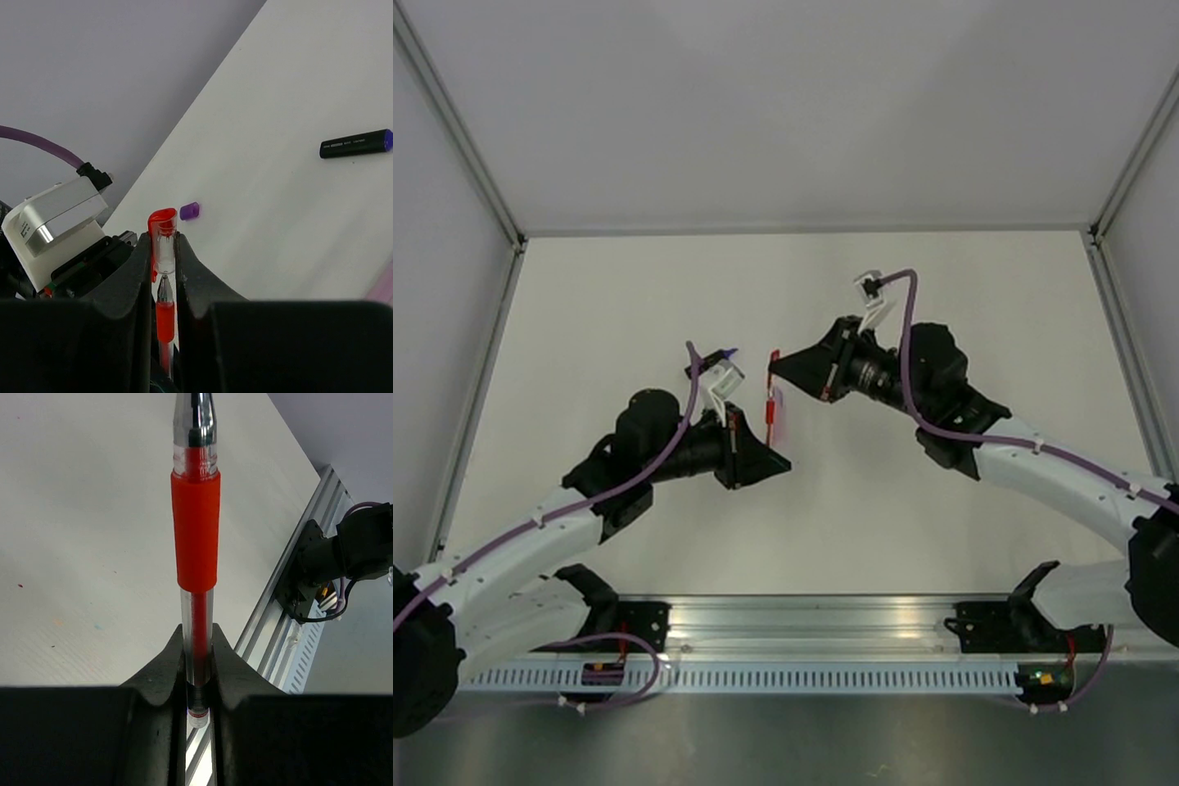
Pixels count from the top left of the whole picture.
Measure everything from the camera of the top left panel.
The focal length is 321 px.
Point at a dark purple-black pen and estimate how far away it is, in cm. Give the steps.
Location: (362, 145)
Edge pixels: (366, 132), (369, 153)
Span in the image = √((369 - 366)² + (153 - 132)²) = 21 px
Physical span ≈ 2.5 cm
Depth = focal length · physical span / span in the image = 321 · 2.5 / 21 = 38.2 cm
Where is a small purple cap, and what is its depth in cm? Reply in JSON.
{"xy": [190, 210], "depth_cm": 52.4}
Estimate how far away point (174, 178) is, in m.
0.621
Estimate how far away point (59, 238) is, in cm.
17.4
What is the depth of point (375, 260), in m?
0.316
